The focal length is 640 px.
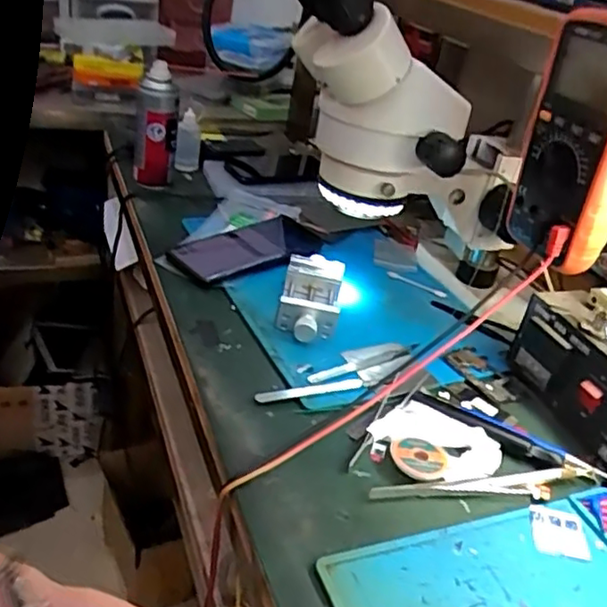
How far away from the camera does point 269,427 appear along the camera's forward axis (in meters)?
0.49

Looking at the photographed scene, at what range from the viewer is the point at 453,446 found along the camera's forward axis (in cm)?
50.0

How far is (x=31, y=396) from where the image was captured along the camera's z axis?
1252 mm

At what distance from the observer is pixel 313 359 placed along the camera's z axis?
0.56 m

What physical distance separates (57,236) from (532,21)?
83.3 centimetres

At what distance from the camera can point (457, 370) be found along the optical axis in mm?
594

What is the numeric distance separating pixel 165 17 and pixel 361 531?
1.05 m

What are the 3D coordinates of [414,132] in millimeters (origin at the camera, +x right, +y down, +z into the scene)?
(94, -144, 539)

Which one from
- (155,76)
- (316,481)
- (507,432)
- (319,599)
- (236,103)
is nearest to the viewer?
(319,599)

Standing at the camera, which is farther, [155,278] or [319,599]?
[155,278]

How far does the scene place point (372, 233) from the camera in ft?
2.73

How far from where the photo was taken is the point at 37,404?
1.27m

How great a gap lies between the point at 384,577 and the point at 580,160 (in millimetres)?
321

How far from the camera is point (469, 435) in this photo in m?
0.51

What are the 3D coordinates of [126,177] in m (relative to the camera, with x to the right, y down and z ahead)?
(-0.235, -0.168, 0.848)

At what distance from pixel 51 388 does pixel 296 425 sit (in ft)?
2.98

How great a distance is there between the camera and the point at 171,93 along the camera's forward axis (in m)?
0.78

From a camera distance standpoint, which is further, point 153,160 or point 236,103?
point 236,103

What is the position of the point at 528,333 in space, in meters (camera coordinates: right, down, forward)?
(0.201, 0.027, 0.570)

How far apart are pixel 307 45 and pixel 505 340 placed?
0.35m

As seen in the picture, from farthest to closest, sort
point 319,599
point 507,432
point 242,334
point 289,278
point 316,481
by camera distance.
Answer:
point 289,278 > point 242,334 > point 507,432 > point 316,481 > point 319,599

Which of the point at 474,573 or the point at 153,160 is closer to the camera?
the point at 474,573

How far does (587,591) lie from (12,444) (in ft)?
3.93
